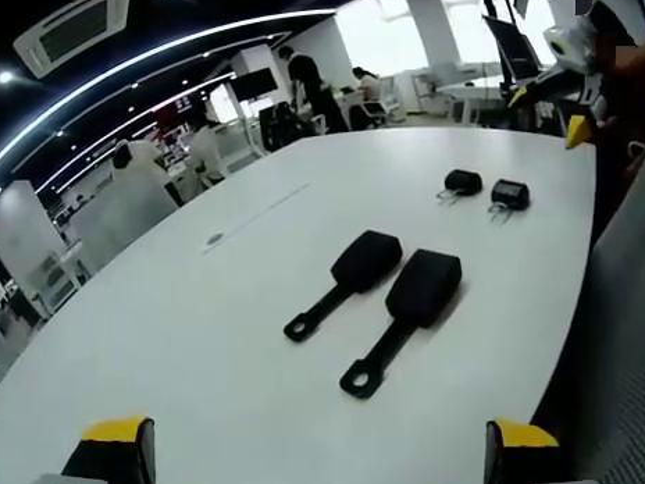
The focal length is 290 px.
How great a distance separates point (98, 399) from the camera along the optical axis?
28.3 centimetres

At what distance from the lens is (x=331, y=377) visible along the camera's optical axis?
22.6cm

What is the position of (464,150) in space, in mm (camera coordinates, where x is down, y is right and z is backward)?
(-198, 295, -546)

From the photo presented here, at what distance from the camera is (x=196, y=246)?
1.934 feet

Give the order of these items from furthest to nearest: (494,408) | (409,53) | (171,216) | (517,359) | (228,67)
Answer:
(228,67) > (409,53) > (171,216) > (517,359) > (494,408)

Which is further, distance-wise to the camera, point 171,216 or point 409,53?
point 409,53

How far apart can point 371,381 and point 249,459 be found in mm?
117

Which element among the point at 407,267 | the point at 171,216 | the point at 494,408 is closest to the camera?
the point at 494,408

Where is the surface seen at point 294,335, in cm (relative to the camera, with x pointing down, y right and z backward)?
(9.1, -2.8, -27.4)

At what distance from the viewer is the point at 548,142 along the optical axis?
0.48 meters

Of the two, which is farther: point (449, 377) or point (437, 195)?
point (437, 195)

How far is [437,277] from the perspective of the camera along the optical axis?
9.50 inches

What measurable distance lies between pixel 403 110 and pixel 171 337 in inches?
172.27

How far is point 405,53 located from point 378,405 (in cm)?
443.5

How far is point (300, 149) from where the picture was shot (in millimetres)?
1023

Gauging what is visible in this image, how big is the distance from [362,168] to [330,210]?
0.592 feet

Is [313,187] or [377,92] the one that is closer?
[313,187]

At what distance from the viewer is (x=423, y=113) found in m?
3.75

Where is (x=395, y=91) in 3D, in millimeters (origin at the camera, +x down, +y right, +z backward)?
(-2248, 1059, -3851)

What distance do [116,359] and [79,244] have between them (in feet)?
3.42

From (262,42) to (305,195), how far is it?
5970mm

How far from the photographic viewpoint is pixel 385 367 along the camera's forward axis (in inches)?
8.50

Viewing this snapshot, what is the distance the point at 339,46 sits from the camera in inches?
161.01
